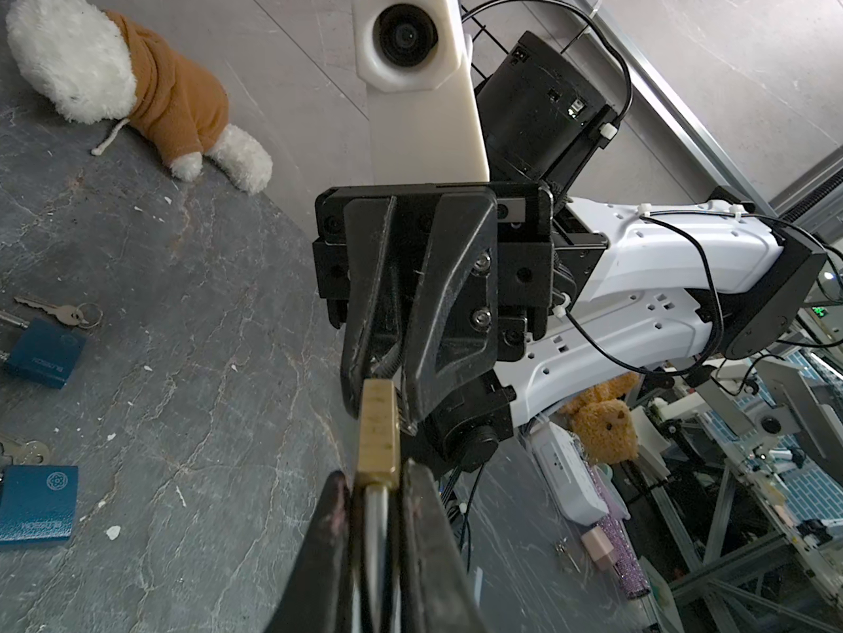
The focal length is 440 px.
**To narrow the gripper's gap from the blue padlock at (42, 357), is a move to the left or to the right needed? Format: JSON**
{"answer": "left"}

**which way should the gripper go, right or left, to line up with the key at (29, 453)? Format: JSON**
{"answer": "left"}

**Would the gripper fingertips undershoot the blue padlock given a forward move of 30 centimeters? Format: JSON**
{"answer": false}

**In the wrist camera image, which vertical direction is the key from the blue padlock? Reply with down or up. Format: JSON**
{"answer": "down"}

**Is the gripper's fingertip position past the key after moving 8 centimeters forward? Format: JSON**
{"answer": false}

